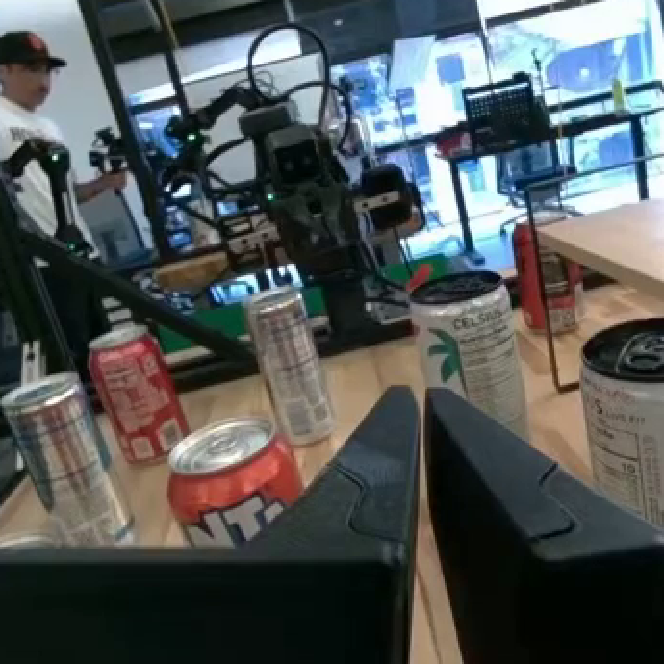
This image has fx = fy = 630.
Q1. What is the distance between the camera and the red can seen at (235, 482)? Measure in centimetres. Format: JSON
A1. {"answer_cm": 30.6}

Q2. With respect to the gripper, is the red can seen at (235, 482) located on the left or on the right? Format: JSON
A2. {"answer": "left"}

